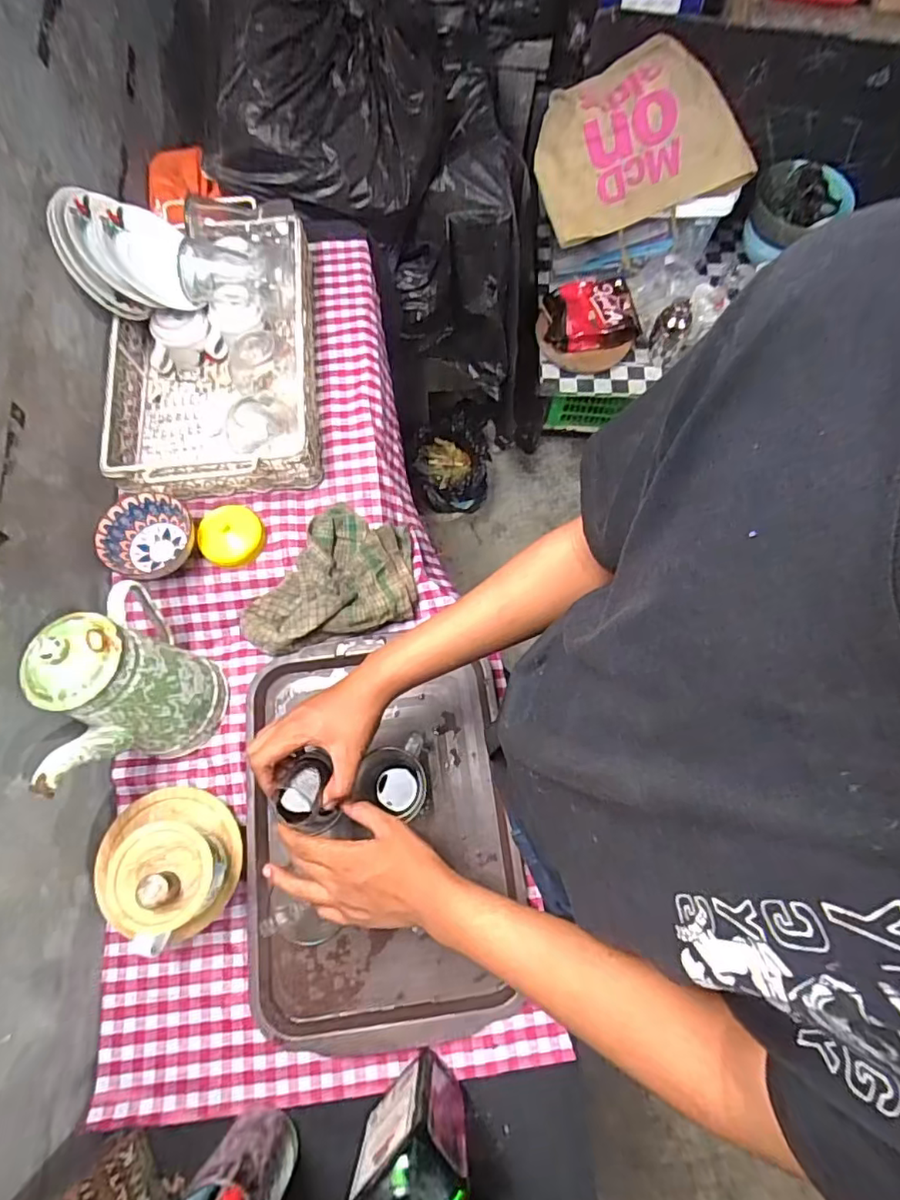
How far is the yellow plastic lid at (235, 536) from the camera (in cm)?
73.9
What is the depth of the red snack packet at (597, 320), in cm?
125.8
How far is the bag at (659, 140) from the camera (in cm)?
110.4
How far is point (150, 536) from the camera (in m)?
0.697
